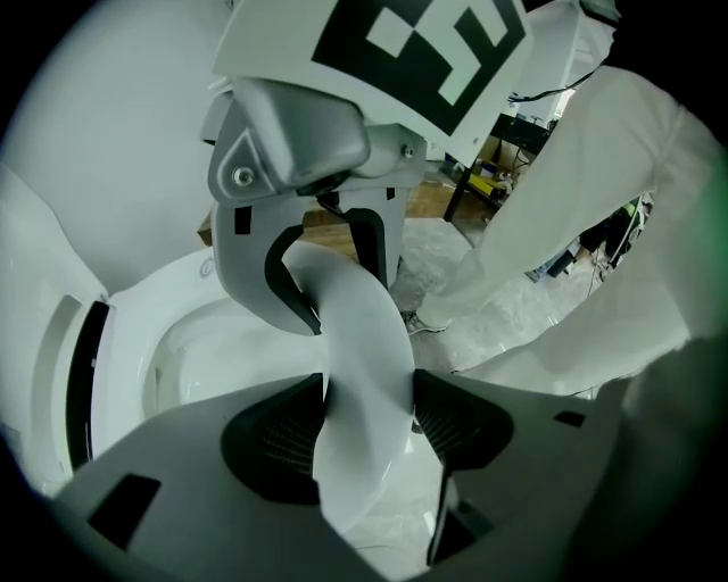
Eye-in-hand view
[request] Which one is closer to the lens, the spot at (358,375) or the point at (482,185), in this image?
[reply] Out of the spot at (358,375) and the point at (482,185), closest to the camera is the spot at (358,375).
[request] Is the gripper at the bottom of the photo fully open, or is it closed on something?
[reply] The gripper is closed on a curved white object.
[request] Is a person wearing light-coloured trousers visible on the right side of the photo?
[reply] Yes, one is visible.
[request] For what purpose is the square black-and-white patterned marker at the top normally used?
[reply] Visual tracking by a camera
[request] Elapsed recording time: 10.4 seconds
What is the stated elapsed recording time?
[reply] 10.4 seconds
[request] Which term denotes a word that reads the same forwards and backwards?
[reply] A palindrome
